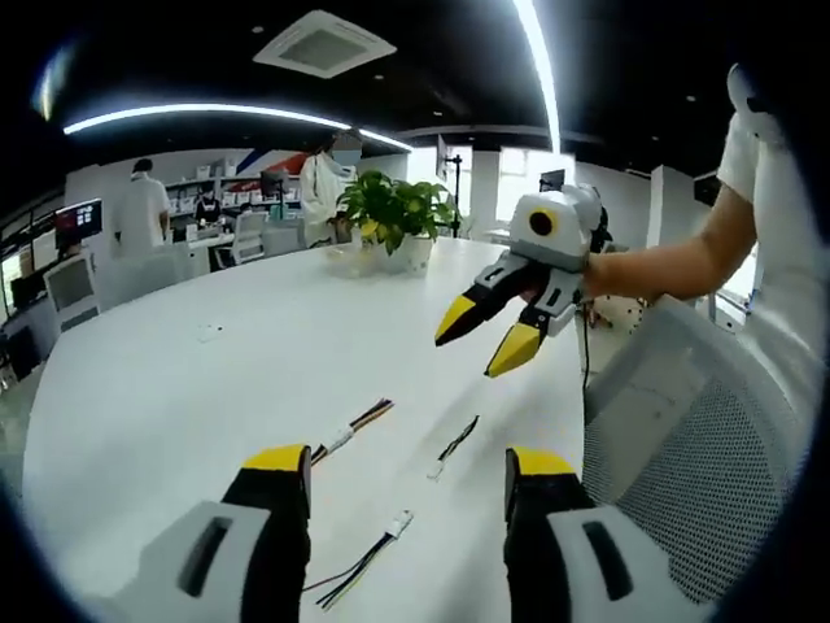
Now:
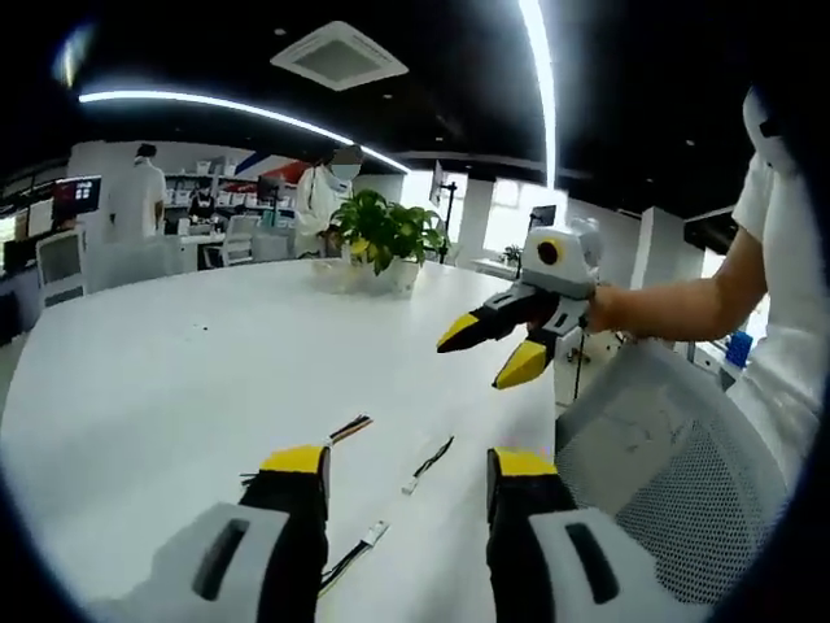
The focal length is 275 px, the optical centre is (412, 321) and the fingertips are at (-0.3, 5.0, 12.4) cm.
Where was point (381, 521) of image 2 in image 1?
[406, 510]
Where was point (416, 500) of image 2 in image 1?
[442, 486]
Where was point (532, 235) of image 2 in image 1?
[523, 206]
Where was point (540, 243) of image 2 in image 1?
[531, 214]
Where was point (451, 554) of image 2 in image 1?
[479, 543]
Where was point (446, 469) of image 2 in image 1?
[472, 451]
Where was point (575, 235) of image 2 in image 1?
[569, 204]
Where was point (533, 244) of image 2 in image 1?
[525, 215]
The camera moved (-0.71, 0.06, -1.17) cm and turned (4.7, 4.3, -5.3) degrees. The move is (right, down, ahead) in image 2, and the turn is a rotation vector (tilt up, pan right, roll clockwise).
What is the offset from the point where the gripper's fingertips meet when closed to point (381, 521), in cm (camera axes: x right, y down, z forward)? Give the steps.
In image 1: (406, 510)
Lens distortion: too large to triangulate
Estimated depth ~ 17.2 cm
Right of the camera ~ -2.4 cm
Down from the camera ~ 15.6 cm
From the fingertips = (right, down, depth) - fingertips = (-2.4, 15.6, 17.2) - (-0.3, 5.0, 12.4) = (-2.1, 10.6, 4.8) cm
Between the fingers? no
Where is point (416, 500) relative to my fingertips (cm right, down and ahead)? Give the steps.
In image 1: (442, 486)
Lens distortion: too large to triangulate
Estimated depth ~ 19.7 cm
Right of the camera ~ 0.4 cm
Down from the camera ~ 15.1 cm
From the fingertips = (right, down, depth) - fingertips = (0.4, 15.1, 19.7) - (-0.3, 5.0, 12.4) = (0.7, 10.1, 7.3) cm
Between the fingers? no
